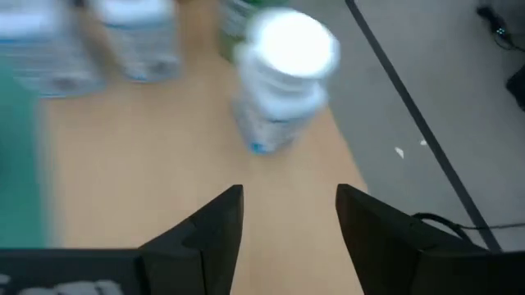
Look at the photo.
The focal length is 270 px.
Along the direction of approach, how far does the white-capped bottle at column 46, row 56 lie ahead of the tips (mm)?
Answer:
Approximately 50 mm.
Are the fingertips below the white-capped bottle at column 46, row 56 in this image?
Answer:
Yes.
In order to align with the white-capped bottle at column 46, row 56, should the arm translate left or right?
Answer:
Left, as far as I can tell.
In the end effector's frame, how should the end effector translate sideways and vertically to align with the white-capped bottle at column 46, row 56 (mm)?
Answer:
It's 125 mm to the left and 53 mm up.
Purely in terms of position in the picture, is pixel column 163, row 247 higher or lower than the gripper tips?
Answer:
Pixel column 163, row 247 is lower in the picture.
